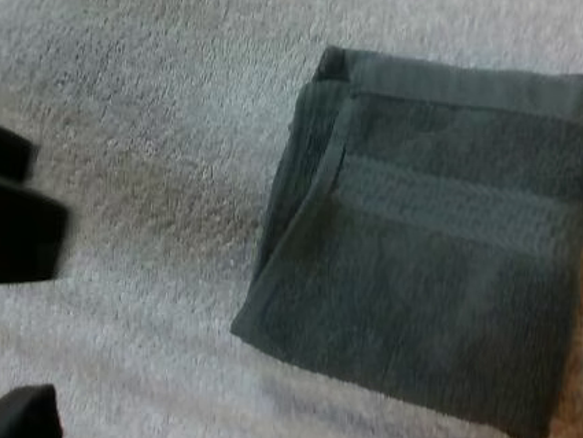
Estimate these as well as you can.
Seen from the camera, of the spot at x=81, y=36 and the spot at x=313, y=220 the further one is the spot at x=81, y=36.
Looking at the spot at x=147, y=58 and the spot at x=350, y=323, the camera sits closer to the spot at x=350, y=323.
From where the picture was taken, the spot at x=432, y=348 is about 36.5 centimeters away.
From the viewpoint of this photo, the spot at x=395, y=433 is 36.6 centimeters away.
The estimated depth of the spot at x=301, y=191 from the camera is 40.2 centimeters.
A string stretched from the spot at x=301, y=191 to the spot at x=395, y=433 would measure 12.0 centimeters.
